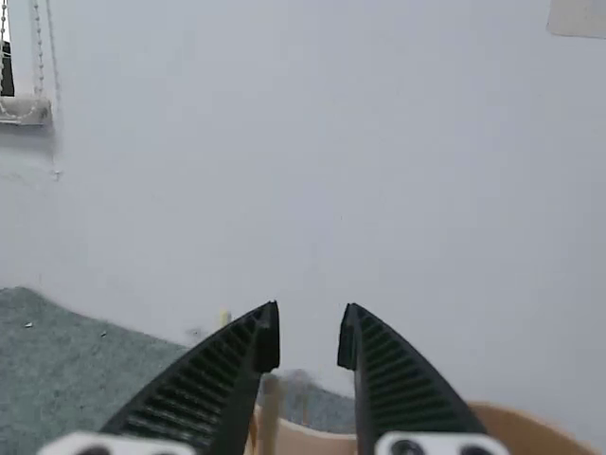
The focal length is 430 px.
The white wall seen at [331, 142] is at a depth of 364 mm.
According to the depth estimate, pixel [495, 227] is 332 mm from the camera.
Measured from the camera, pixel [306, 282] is 409 mm away.
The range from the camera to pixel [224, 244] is 433 mm.
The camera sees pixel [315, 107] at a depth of 362 mm.
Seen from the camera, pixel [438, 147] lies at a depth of 332 mm.
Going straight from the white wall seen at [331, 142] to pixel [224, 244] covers 154 mm.
